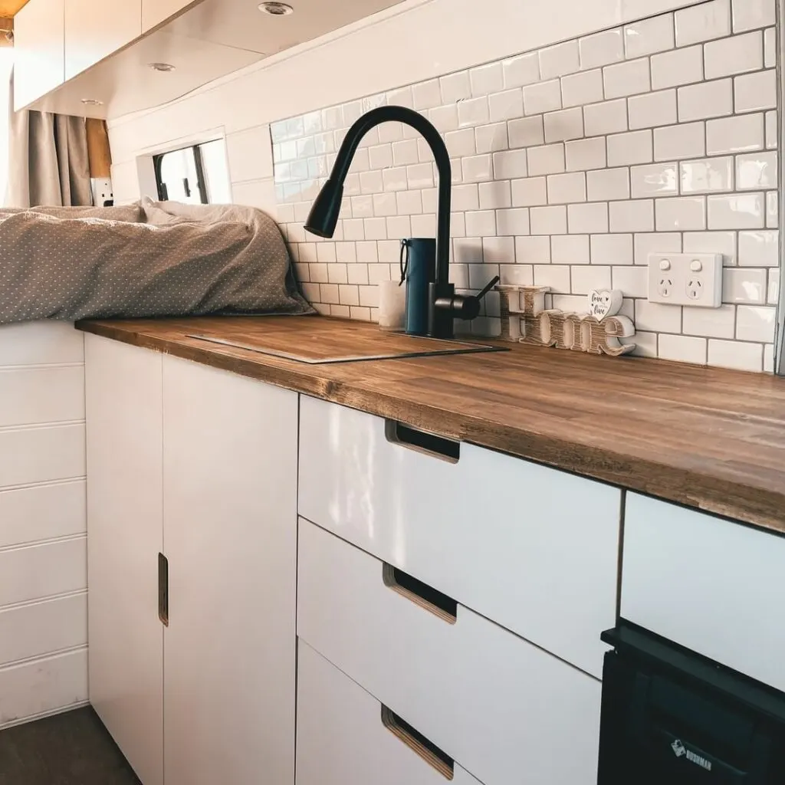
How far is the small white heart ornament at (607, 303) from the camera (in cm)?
144.5
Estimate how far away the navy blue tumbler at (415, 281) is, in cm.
173.6
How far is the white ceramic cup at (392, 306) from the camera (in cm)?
186.4
